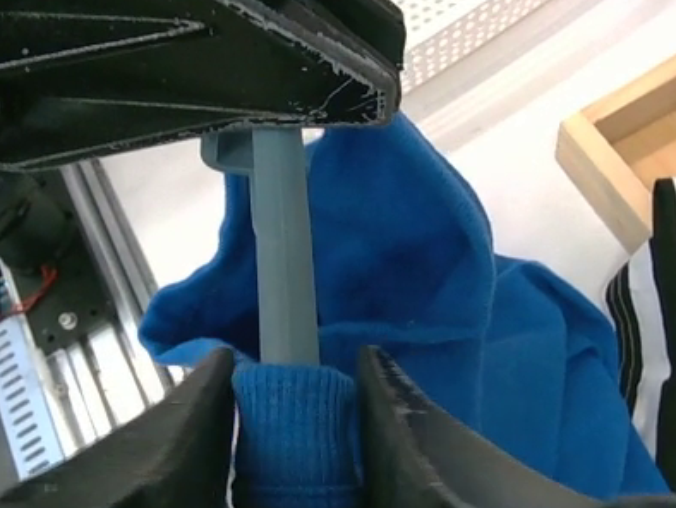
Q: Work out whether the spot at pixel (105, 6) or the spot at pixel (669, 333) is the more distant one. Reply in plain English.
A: The spot at pixel (669, 333) lies farther out.
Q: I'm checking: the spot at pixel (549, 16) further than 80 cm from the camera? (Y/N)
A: N
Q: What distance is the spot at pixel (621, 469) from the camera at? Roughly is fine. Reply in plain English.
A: Maybe 34 cm.
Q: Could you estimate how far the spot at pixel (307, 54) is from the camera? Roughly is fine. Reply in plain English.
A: The depth is 11 cm.
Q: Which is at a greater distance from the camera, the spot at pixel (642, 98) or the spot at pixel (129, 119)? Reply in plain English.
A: It's the spot at pixel (642, 98).
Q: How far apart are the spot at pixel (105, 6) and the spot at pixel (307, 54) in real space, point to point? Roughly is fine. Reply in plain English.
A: Close to 3 cm.
